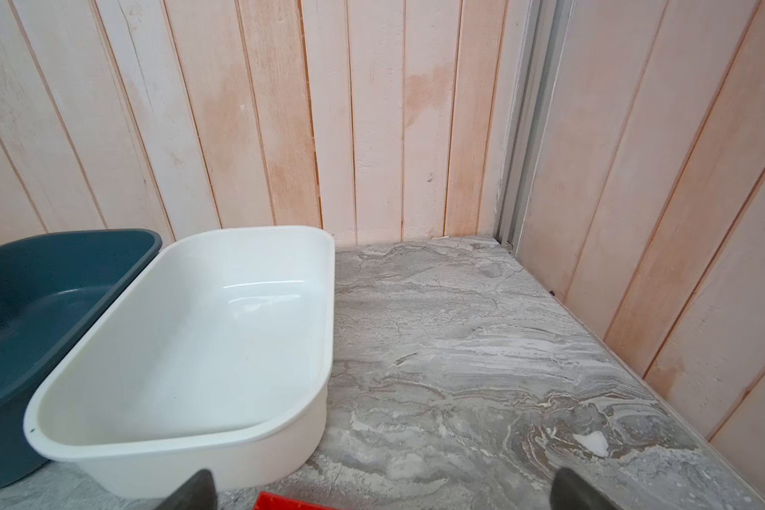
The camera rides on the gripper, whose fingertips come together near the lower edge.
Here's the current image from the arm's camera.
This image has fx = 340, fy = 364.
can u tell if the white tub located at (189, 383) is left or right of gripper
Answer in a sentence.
Horizontally, the white tub located at (189, 383) is offset from the gripper to the left.
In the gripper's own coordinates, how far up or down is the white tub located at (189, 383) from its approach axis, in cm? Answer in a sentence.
For the arm to point straight at the white tub located at (189, 383), its up/down shift in the gripper's own frame is 9.7 centimeters down.
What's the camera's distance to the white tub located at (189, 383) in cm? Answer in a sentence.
The white tub located at (189, 383) sits 27.9 centimeters from the camera.
